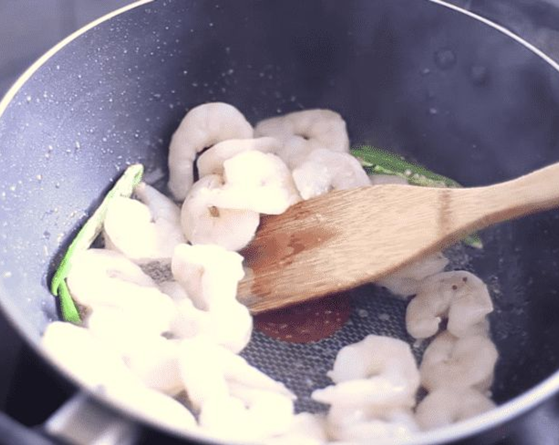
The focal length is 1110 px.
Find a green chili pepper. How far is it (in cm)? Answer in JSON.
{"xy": [88, 240], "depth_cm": 50.6}
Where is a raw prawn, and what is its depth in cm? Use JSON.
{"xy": [110, 375], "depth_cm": 40.8}
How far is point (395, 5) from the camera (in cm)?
52.2
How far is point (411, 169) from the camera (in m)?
0.560
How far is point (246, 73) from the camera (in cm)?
55.5
